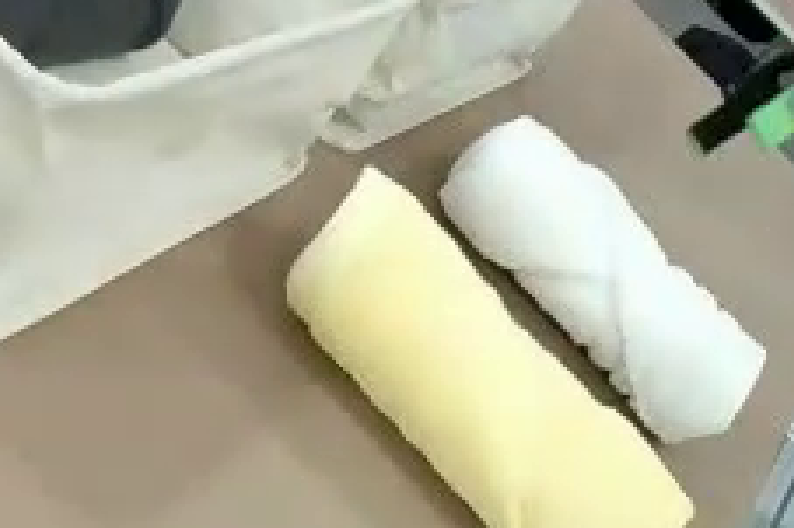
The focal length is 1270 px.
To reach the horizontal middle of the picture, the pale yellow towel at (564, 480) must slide left.
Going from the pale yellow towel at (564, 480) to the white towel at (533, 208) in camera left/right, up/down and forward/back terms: 1.5 cm to the left, 14.3 cm up and 13.3 cm forward.
